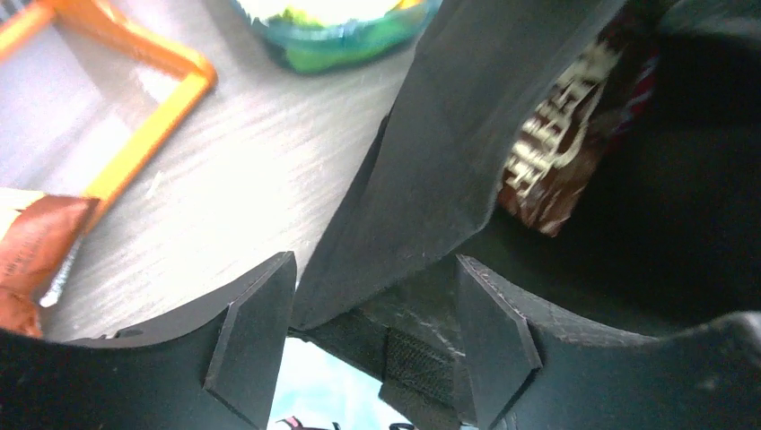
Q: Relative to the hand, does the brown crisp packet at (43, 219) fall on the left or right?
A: left
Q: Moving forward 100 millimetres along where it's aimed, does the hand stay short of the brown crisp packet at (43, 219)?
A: No.
